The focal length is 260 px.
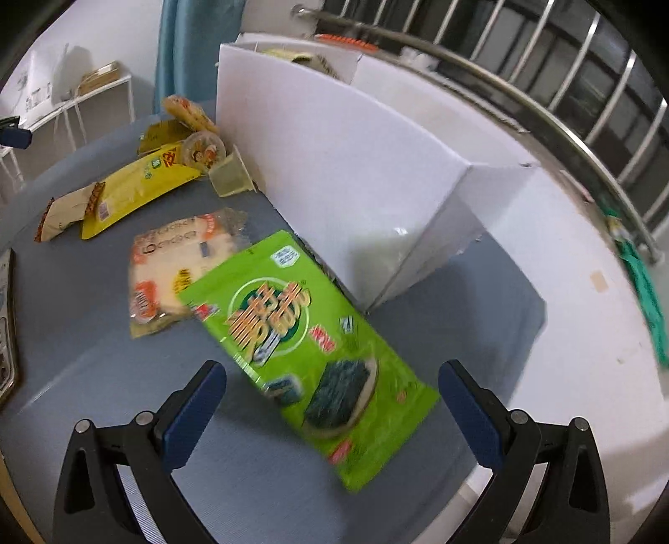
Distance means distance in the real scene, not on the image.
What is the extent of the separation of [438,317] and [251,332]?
5.44 inches

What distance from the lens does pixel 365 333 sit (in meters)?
0.140

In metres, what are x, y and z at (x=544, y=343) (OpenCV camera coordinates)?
(0.313, 0.080, 0.271)

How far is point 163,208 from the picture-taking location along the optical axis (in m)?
0.175

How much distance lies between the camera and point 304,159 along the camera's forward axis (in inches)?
5.46

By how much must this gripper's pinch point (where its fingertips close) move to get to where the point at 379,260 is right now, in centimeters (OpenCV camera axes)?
(2.4, -5.1, 0.0)

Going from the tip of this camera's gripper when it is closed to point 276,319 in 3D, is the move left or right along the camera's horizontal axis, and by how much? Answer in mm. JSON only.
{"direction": "left", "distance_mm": 28}

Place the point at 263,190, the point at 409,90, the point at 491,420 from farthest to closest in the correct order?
the point at 409,90, the point at 263,190, the point at 491,420

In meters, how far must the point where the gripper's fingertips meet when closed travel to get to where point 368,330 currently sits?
0.027

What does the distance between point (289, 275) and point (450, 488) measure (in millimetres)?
174

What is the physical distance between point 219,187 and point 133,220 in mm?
81

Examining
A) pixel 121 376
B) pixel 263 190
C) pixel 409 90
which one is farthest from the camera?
pixel 409 90

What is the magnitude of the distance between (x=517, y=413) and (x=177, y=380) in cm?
15.9

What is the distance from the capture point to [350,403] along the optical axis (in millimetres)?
123

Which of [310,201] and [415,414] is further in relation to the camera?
[310,201]

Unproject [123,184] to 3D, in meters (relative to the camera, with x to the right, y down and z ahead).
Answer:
(-0.183, -0.093, 0.159)

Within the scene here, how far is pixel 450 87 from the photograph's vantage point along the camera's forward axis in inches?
10.85

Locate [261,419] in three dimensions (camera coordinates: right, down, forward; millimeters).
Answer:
(-37, 70, 122)

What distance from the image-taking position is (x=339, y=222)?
142 millimetres

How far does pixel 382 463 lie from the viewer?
0.116m

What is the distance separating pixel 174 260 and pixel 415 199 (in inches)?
5.40

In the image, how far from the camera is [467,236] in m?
0.170

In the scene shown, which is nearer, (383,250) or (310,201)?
(383,250)

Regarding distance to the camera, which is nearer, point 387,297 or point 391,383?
point 391,383

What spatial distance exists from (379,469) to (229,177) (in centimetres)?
22.9

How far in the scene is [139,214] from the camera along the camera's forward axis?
0.166 meters

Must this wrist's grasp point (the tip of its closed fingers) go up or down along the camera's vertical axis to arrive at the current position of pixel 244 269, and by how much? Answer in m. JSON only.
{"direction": "up", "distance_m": 0.047}
